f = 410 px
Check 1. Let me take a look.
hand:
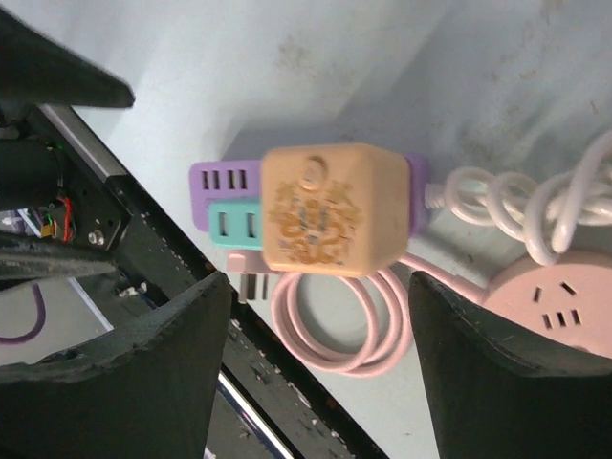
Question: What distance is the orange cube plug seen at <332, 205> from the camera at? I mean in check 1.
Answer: About 17.4 cm.

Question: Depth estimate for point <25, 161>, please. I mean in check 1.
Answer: The depth is 35.0 cm.

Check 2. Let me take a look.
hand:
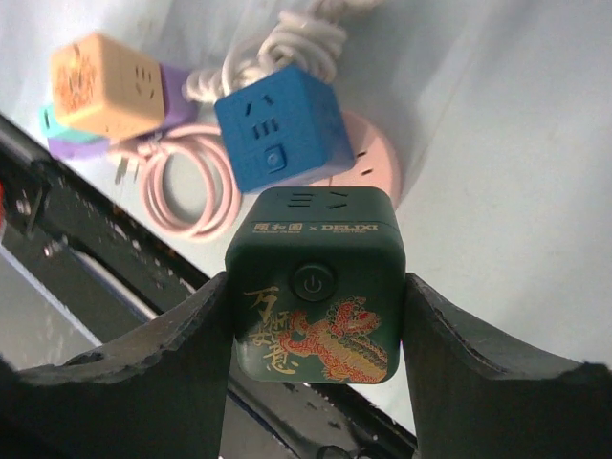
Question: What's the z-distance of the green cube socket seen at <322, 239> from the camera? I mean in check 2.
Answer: About 12.4 cm.

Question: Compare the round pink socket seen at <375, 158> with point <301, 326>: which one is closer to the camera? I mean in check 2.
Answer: It's point <301, 326>.

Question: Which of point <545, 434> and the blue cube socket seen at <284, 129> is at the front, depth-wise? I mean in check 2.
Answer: point <545, 434>

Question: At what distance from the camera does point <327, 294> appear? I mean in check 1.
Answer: About 28.8 cm from the camera.

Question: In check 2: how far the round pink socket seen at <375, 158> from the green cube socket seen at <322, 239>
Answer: About 16.4 cm, straight-line.

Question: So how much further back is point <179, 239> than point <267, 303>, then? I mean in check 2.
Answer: Looks like 25.7 cm.

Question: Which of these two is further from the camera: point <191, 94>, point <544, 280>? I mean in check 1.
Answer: Point <191, 94> is further away.

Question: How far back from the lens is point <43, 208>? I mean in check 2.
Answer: Its depth is about 45.9 cm.

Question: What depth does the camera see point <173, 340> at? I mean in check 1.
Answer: Maybe 9.5 cm.

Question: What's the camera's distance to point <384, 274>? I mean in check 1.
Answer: Point <384, 274> sits about 25.4 cm away.

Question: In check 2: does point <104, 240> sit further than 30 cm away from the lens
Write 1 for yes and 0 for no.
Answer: 1

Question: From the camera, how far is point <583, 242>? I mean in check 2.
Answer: The camera is 25.0 cm from point <583, 242>.

